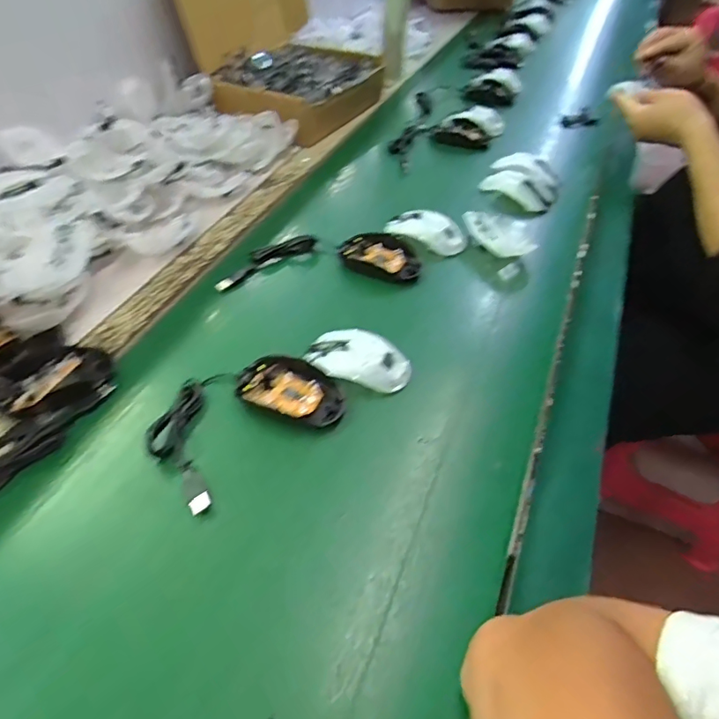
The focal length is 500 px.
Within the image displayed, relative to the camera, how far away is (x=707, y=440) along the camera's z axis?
1.223 m

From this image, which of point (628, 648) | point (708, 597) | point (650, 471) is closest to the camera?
point (628, 648)

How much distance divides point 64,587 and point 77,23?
794mm

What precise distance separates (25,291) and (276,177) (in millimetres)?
407

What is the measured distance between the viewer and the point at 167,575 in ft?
1.264

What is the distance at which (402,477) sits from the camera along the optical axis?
421 mm

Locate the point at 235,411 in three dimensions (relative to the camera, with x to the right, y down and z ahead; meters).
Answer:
(-0.114, 0.048, 0.457)

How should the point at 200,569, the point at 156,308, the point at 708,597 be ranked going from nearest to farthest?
the point at 200,569, the point at 156,308, the point at 708,597

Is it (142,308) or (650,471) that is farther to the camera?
(650,471)

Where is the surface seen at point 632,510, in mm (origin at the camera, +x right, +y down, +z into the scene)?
(609, 337, 1112)

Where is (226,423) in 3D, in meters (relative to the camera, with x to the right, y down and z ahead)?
(-0.120, 0.058, 0.451)

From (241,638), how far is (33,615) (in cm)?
15.0

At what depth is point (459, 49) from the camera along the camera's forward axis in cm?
119.0

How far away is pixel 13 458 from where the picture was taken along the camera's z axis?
1.345ft

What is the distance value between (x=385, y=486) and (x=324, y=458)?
5.8 cm

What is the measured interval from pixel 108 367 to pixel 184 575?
219mm

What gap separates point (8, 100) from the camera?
76.7 centimetres

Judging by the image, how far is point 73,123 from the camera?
2.655ft

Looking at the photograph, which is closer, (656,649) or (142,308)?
(656,649)

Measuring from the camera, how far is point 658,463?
4.419 feet

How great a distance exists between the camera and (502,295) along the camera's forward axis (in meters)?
0.588

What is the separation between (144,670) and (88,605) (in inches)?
2.48

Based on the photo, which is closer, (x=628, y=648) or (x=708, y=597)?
(x=628, y=648)
